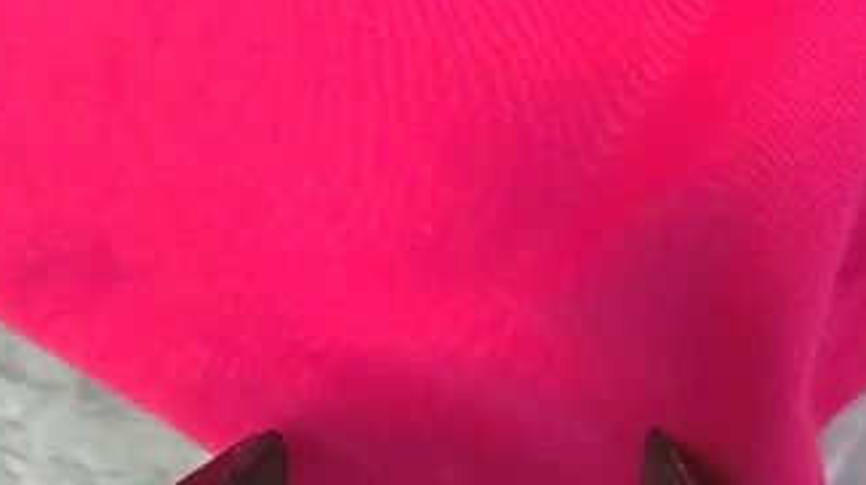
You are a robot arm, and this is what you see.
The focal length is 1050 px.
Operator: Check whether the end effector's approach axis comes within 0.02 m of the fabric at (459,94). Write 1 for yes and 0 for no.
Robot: 0
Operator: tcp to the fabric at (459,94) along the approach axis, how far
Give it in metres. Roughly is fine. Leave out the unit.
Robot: 0.03
